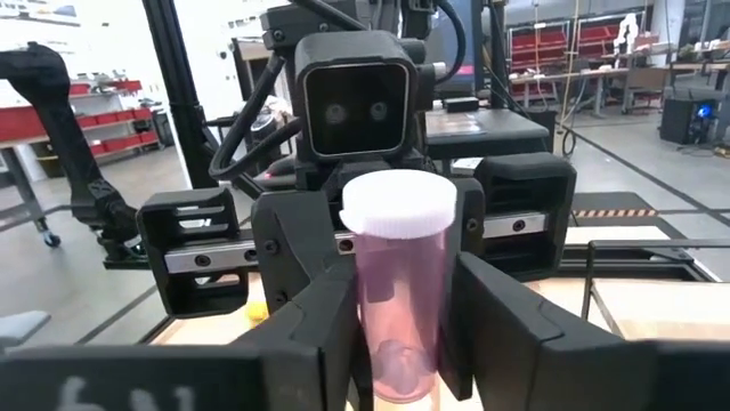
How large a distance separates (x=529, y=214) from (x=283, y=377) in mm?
153

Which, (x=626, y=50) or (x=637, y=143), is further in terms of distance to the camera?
(x=626, y=50)

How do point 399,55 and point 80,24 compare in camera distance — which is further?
point 80,24

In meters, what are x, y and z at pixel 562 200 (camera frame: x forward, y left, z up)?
(0.164, -0.087, 0.003)

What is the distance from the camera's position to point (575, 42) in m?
4.975

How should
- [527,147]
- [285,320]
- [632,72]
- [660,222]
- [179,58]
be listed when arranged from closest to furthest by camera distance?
[285,320], [179,58], [527,147], [660,222], [632,72]

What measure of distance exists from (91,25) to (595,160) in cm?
640.7

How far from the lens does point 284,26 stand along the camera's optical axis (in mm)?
198

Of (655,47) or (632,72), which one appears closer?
(655,47)

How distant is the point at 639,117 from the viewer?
537.8cm

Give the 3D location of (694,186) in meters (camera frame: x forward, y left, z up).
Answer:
(2.986, -2.653, 0.165)

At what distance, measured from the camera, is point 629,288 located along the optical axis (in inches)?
10.64

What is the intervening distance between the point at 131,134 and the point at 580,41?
6.358m

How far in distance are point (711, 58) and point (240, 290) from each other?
581.3cm

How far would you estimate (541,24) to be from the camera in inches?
194.94

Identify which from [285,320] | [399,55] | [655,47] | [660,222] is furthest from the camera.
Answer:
[655,47]

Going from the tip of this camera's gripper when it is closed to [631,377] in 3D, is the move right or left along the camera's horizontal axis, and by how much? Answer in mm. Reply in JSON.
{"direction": "right", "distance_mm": 18}

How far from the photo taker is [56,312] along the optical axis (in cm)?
218.1

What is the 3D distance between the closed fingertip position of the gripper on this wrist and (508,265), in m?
0.094

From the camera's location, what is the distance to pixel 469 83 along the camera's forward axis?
740 mm

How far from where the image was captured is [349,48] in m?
0.152

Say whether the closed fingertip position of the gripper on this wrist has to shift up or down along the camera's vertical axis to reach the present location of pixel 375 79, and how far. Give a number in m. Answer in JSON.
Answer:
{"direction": "up", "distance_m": 0.071}

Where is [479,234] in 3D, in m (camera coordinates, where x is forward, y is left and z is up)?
(0.154, -0.046, -0.012)

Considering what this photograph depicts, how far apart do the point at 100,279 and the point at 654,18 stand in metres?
6.553

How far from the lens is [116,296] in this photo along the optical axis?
229.1 centimetres

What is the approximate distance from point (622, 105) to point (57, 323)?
6874 mm

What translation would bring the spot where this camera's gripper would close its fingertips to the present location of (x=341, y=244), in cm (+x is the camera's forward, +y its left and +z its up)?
(5.5, 2.3, 0.2)
